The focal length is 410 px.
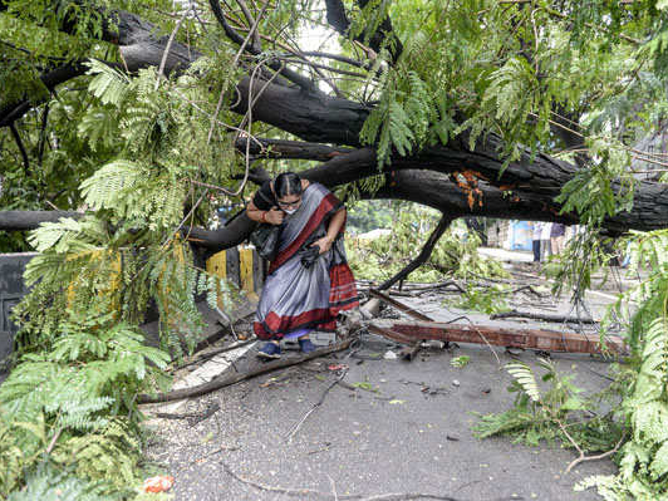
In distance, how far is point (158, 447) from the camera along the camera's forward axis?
2.36 m

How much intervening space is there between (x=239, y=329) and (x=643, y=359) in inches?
179

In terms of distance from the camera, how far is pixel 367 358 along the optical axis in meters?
4.20

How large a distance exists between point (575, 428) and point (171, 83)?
3.10 meters

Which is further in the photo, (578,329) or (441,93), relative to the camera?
(578,329)

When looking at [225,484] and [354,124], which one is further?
[354,124]

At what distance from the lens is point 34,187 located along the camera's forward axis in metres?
5.71

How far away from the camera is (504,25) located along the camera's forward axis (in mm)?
3237

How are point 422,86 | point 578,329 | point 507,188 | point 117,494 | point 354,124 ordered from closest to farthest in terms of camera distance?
1. point 117,494
2. point 422,86
3. point 354,124
4. point 507,188
5. point 578,329

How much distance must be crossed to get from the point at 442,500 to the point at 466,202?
337cm

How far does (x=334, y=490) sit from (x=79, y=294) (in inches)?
64.4

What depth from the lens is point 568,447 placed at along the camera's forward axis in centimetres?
230

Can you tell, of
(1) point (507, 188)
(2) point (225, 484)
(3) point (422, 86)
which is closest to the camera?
(2) point (225, 484)

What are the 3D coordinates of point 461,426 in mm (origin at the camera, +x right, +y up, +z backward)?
(817, -1125, -2631)

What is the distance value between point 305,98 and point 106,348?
2.40m

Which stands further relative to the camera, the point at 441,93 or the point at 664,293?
the point at 441,93

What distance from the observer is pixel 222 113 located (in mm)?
3042

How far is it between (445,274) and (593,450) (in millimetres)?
8822

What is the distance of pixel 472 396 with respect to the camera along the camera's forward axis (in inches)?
124

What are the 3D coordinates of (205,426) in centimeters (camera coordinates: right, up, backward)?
(-82, -113, -267)

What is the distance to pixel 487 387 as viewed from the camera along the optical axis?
3329mm

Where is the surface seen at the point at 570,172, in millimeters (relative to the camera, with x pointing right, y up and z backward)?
(2261, 744, -3896)

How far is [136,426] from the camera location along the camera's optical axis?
92.2 inches
